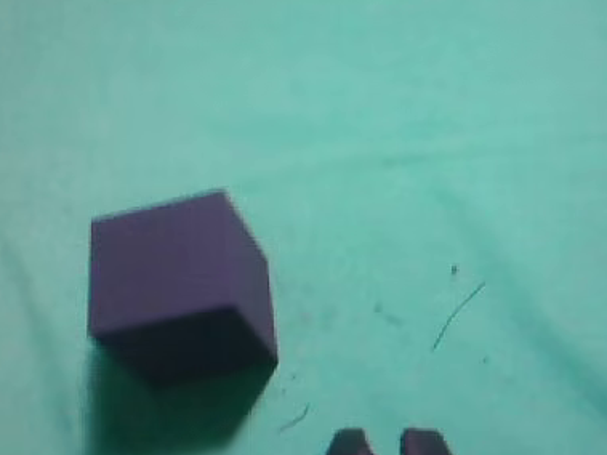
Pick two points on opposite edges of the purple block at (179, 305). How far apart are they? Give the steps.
Real span ≈ 6.9 cm
Endpoints: (159, 206), (195, 378)
Apparent span = √((195 − 159)² + (378 − 206)²) = 176 px
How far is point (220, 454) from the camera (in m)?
0.300
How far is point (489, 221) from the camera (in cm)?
33.5
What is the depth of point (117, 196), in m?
0.379
